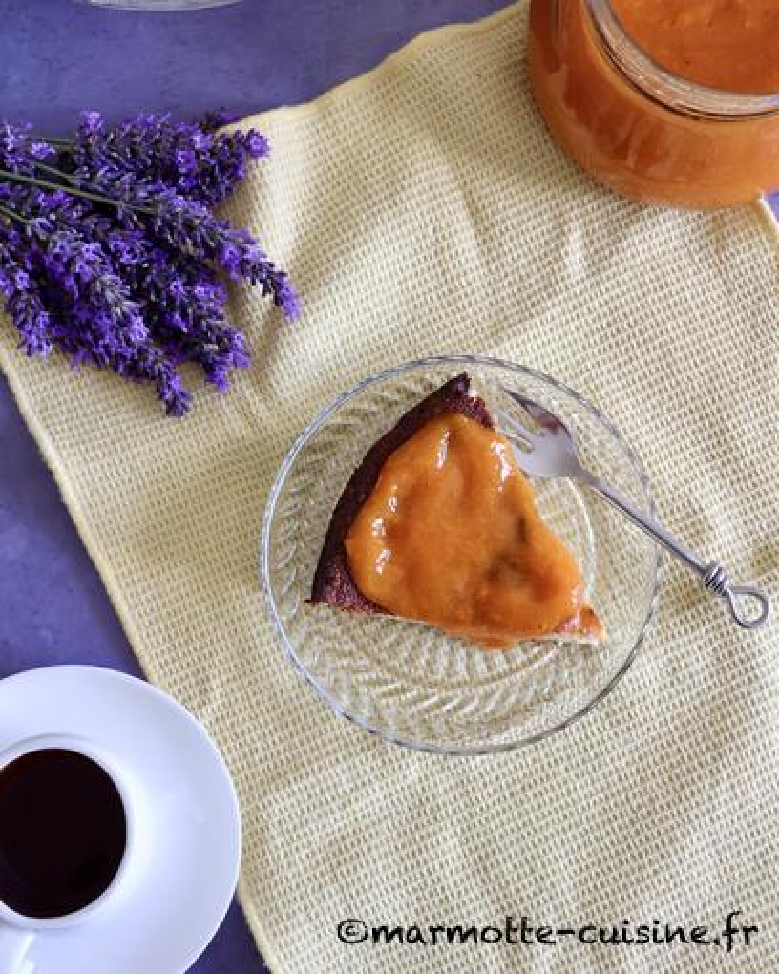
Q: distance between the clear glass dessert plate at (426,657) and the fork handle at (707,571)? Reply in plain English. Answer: Somewhere around 11.8 cm.
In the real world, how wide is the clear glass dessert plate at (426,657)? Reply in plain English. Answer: Approximately 15.9 cm.
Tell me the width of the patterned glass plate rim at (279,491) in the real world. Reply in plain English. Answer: 16.1 cm wide.
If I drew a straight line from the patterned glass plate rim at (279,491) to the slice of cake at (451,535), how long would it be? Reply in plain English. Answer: About 8.1 cm, straight-line.
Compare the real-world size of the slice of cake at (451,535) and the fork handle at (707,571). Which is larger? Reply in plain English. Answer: Looks like the slice of cake.
